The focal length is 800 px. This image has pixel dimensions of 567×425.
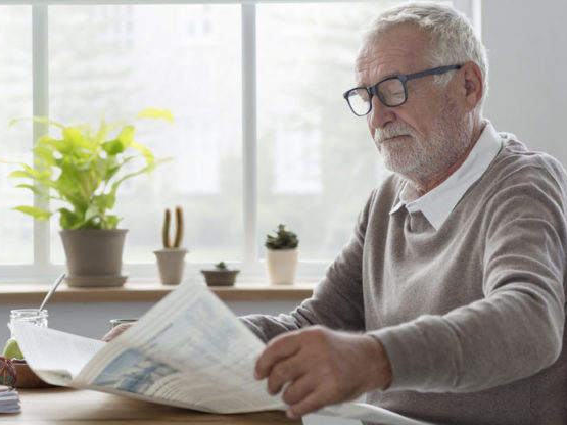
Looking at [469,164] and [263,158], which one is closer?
[469,164]

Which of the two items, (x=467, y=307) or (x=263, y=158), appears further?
(x=263, y=158)

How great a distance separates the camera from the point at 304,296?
2550 mm

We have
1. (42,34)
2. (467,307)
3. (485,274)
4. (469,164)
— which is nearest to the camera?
(467,307)

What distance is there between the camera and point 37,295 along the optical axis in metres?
2.51

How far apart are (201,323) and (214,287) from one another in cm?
182

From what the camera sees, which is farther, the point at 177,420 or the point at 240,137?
the point at 240,137

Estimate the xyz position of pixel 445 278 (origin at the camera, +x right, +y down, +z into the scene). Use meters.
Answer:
(0.27, 0.11, 1.36)

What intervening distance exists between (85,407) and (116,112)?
184cm

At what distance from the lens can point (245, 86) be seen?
2839mm

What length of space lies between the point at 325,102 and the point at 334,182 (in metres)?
0.29

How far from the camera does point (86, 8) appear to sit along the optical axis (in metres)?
2.80

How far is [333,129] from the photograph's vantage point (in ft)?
9.47

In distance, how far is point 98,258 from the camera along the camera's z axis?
2564mm

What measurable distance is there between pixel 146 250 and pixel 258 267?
0.41m

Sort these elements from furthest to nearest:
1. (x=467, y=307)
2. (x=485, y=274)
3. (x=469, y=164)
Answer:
1. (x=469, y=164)
2. (x=485, y=274)
3. (x=467, y=307)

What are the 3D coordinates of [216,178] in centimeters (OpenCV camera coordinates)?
(-24, -12, 287)

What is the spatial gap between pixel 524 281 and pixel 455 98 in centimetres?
55

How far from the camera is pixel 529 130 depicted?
2650mm

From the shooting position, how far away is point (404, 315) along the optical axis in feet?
4.81

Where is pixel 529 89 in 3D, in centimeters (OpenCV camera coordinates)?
(80, -40, 265)

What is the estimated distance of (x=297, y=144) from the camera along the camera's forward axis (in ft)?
9.43

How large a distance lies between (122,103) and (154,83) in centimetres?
14
